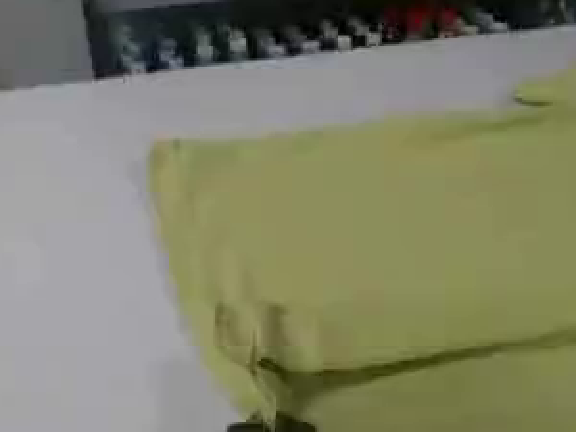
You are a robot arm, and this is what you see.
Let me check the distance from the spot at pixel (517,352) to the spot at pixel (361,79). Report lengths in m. About 0.339 m
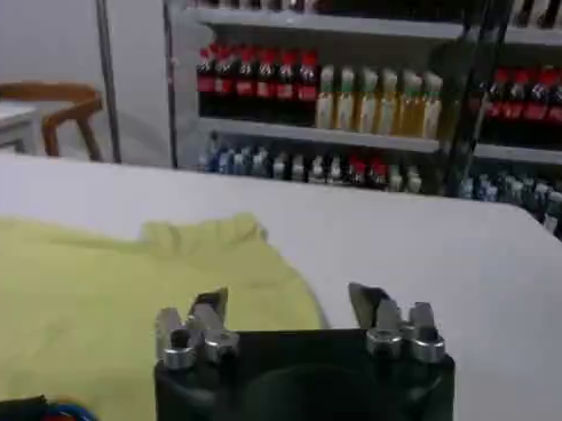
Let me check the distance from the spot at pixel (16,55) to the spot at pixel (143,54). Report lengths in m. About 0.741 m
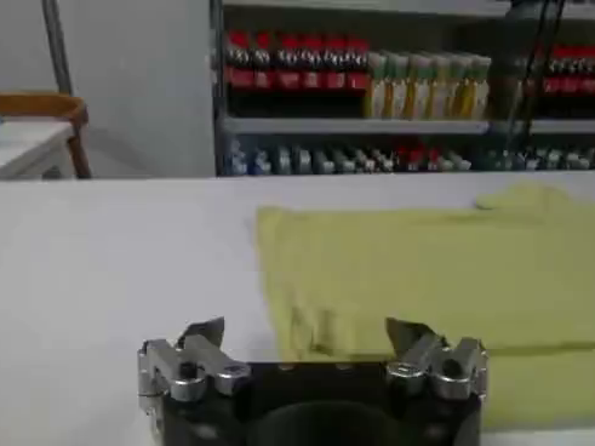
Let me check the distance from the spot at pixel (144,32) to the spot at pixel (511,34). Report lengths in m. About 1.333 m
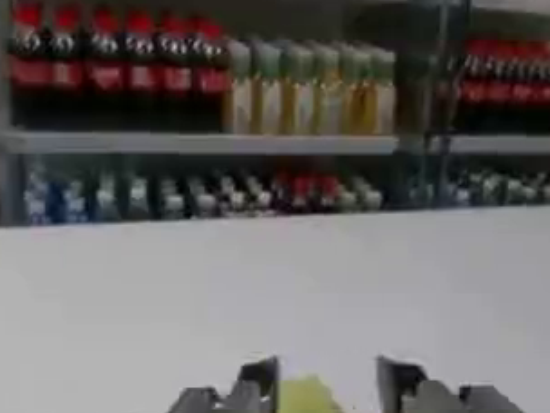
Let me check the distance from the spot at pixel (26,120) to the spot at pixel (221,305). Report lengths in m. About 0.969 m
